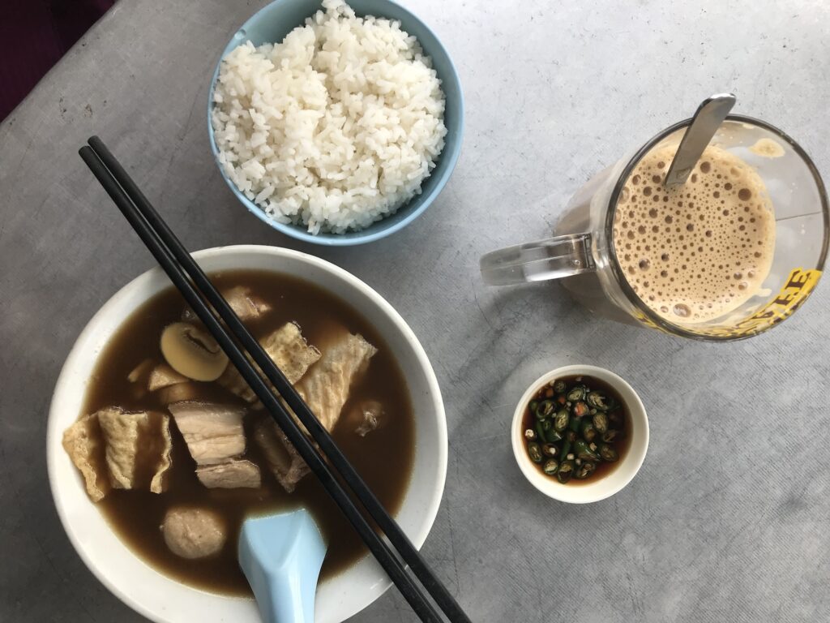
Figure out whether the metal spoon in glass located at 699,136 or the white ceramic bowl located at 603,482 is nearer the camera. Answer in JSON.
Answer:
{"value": "metal spoon in glass"}
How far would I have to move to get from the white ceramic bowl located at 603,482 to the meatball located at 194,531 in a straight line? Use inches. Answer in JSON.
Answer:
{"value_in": 7.6}
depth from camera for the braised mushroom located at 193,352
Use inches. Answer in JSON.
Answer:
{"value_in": 16.1}
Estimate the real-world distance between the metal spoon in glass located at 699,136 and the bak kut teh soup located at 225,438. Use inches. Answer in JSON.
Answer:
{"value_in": 9.4}
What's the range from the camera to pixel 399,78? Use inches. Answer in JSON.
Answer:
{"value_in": 16.2}
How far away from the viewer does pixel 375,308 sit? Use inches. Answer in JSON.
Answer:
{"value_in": 15.7}
